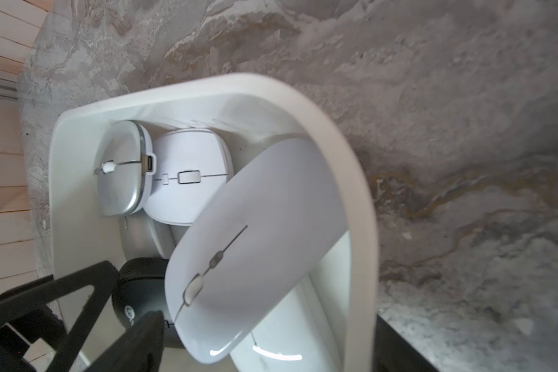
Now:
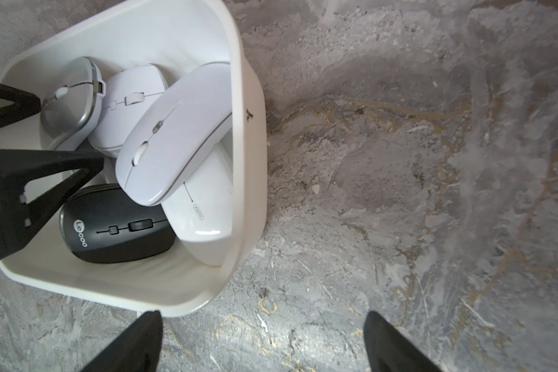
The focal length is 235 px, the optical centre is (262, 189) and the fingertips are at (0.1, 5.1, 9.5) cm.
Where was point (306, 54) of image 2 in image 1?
[475, 84]
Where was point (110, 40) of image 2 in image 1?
[161, 108]
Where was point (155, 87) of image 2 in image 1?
[214, 166]
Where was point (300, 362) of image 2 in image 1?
out of view
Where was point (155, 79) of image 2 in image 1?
[214, 154]
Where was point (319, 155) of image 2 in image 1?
[527, 266]
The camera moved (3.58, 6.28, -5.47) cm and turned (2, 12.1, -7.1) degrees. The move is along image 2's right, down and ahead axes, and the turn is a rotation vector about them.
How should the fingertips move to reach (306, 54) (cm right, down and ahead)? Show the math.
In image 1: (475, 84)
Lens distortion: small
Corrected for the turn = (475, 84) rotated by (-2, -12.1, 7.1) degrees = (405, 128)
Parallax in x = 405 − 306 = 99 px
Pixels from centre = 405 − 262 = 143 px
Depth = (focal length × move right − pixels from centre × move ahead) ÷ parallax = (235 × 3.58 − 143 × (-5.47)) ÷ 99 = (841.3 − (-782.21)) ÷ 99 = 1623.51 ÷ 99 = 16.4 cm
Right of the camera ≈ 3.1 cm
Down from the camera ≈ -8.8 cm
From the fingertips = (right, down, depth) − fingertips = (3.1, -8.8, 16.4) − (0.1, 5.1, 9.5) = (3.0, -13.9, 6.9) cm
Would the fingertips close on that exact spot? no
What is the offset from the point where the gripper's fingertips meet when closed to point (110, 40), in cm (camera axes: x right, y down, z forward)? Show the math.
In image 1: (161, 108)
Lens distortion: small, but non-square pixels can throw off triangulation
Depth by eye ≈ 17.0 cm
Right of the camera ≈ -11.0 cm
Down from the camera ≈ -10.0 cm
From the fingertips = (right, down, depth) − fingertips = (-11.0, -10.0, 17.0) − (0.1, 5.1, 9.5) = (-11.1, -15.1, 7.5) cm
Would the fingertips close on that exact spot? no
